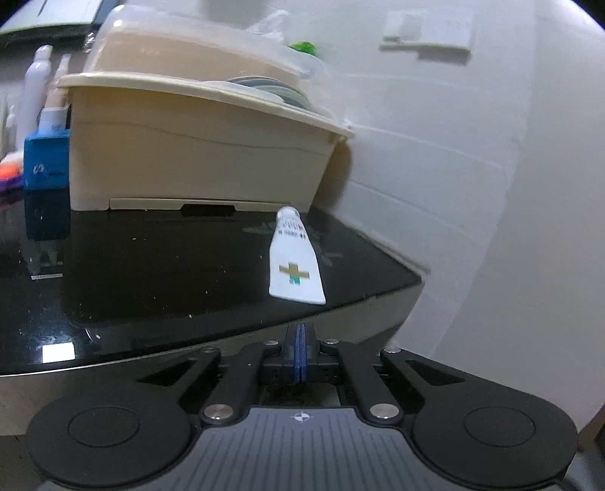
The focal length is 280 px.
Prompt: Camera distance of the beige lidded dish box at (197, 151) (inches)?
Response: Seen from the camera, the beige lidded dish box at (197, 151) lies at a depth of 11.9 inches.

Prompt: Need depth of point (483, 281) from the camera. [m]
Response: Seen from the camera, point (483, 281) lies at a depth of 0.316 meters.

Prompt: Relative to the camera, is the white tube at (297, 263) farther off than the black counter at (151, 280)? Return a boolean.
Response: true

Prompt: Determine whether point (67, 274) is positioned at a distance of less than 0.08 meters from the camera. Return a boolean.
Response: false

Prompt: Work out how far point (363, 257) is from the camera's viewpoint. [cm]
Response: Point (363, 257) appears at a camera distance of 37.5 centimeters.

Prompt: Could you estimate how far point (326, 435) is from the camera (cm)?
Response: In this image, the depth of point (326, 435) is roughly 5.3 centimeters.

